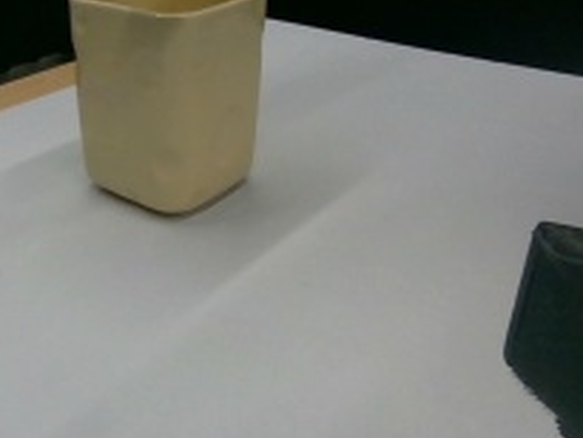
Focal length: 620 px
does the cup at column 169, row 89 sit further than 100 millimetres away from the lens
Yes
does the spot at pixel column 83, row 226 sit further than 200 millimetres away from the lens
Yes
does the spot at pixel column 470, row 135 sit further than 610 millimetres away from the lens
No
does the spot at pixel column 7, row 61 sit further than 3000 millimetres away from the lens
No
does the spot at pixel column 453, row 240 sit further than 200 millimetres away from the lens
Yes
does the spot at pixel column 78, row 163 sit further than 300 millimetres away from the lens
Yes
